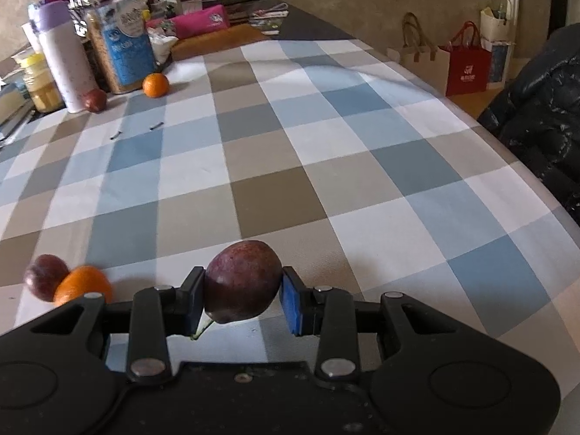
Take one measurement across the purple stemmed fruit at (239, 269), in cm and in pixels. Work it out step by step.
Actual span ≈ 3.2 cm
Endpoints: (235, 243), (248, 318)
Apparent span = √((248 - 235)² + (318 - 243)²) = 76 px
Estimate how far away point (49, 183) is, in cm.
32.7
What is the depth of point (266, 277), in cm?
12.7
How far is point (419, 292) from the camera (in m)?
0.169
